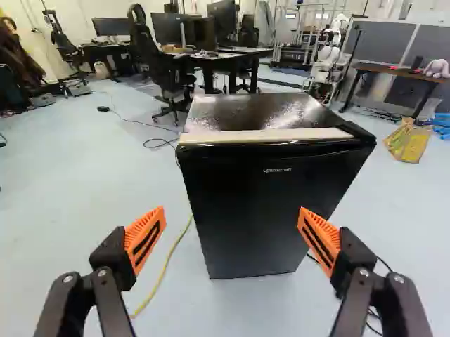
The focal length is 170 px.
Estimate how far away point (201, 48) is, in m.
2.105
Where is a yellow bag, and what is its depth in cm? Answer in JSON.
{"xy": [409, 140], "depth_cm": 167.6}
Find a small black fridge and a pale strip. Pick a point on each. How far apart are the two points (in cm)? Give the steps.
Small black fridge: pixel (263, 217), depth: about 54.6 cm
Pale strip: pixel (267, 135), depth: about 41.4 cm
Difference across the image: about 23.6 cm
Depth difference = 54.6 - 41.4 = 13.2 cm
Distance = sqrt(difference across the image^2 + depth difference^2) = sqrt(23.6^2 + 13.2^2) = 27.0 cm
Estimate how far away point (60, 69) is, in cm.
431.8
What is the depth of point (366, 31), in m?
2.213
